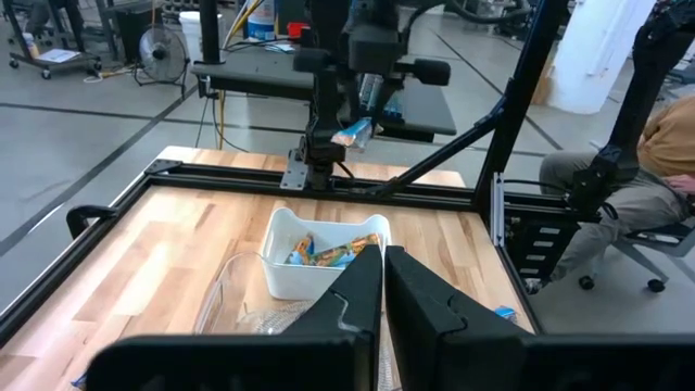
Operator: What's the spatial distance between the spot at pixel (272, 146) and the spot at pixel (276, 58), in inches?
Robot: 65.5
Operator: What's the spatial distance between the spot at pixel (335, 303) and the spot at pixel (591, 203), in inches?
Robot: 34.7
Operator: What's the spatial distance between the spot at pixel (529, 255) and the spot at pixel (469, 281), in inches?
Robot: 12.7
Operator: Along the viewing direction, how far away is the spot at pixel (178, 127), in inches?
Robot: 112.8
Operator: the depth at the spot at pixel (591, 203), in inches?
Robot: 30.3
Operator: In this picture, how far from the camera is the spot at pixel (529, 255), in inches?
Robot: 33.2
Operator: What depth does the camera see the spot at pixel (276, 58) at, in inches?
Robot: 44.5
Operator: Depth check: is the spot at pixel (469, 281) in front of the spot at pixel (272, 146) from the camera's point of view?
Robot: yes
